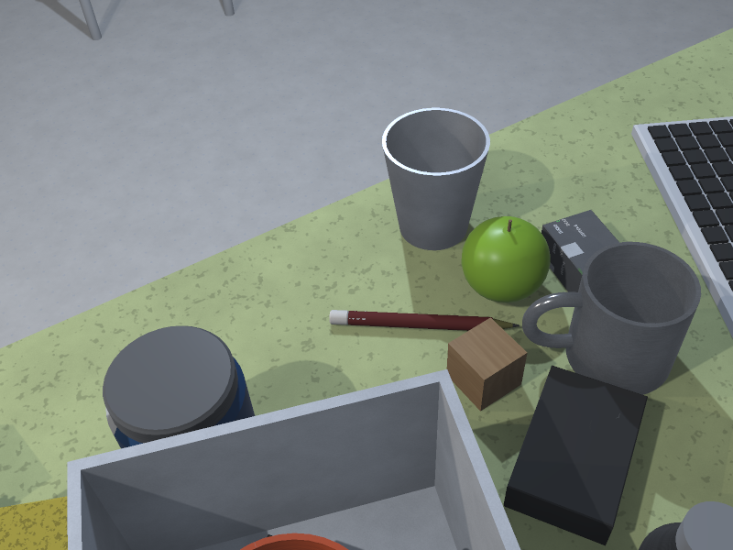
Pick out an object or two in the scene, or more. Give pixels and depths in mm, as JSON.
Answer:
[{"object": "cup", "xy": [434, 195], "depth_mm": 591}, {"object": "pen", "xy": [410, 320], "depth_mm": 587}, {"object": "box", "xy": [576, 455], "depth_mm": 488}, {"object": "mug", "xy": [630, 295], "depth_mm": 573}]

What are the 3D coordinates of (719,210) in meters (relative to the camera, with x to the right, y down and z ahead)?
(0.288, -0.053, 0.642)

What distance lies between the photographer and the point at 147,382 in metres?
0.443

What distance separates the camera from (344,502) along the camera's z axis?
0.489m

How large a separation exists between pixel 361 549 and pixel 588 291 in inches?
8.52

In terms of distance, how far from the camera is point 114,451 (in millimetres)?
398

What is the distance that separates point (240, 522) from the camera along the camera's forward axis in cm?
47.3

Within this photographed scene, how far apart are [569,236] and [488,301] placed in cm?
7.9

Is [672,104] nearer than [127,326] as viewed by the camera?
No

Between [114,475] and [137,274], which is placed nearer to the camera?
[114,475]

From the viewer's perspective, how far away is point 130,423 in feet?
1.397

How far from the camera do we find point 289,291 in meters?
0.625

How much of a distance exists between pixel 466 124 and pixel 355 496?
301 mm

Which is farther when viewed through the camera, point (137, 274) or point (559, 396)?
point (137, 274)

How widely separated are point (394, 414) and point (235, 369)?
95mm

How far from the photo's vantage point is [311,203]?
1726 millimetres

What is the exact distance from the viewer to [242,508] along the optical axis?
46.1cm

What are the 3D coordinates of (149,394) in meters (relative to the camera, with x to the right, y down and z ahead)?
(-0.120, 0.066, 0.438)
